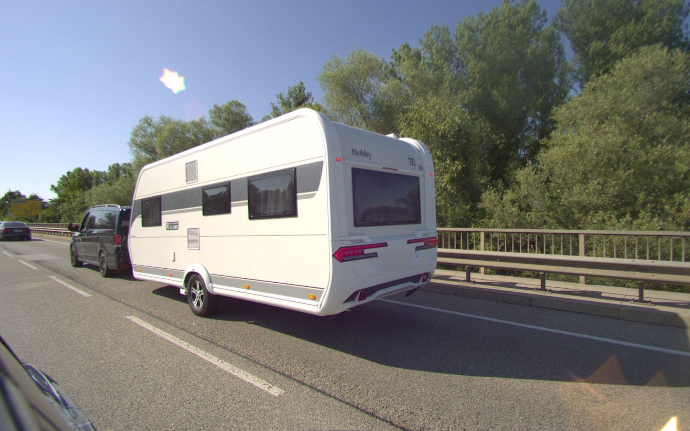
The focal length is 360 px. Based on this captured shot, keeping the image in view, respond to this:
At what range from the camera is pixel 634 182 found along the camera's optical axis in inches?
322

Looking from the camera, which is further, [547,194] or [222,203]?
[547,194]

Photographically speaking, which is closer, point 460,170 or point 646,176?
point 460,170

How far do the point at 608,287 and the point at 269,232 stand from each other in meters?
5.79

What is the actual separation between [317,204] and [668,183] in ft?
26.4

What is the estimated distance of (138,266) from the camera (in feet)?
28.1

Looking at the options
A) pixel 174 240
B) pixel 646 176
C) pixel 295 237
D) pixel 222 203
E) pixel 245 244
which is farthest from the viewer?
pixel 646 176

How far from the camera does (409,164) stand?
3.93m

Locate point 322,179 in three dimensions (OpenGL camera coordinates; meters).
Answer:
(-0.17, 0.34, -3.64)

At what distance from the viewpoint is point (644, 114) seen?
821 centimetres

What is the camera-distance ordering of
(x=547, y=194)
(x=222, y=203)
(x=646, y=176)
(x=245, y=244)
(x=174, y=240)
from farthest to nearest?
1. (x=547, y=194)
2. (x=646, y=176)
3. (x=174, y=240)
4. (x=222, y=203)
5. (x=245, y=244)

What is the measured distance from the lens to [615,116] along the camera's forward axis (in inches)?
380

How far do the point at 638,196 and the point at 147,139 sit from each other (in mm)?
42458

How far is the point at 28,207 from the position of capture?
200 feet

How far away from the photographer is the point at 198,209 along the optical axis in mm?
5329

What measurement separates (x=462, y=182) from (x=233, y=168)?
3071 mm

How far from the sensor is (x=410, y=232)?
3875 millimetres

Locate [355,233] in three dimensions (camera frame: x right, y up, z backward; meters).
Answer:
(0.15, -0.18, -3.35)

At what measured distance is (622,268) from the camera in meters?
5.24

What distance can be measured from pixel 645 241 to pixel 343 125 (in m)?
6.16

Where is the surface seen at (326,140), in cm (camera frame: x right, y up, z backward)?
(-13, 71, -357)

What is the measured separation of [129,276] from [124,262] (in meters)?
0.72
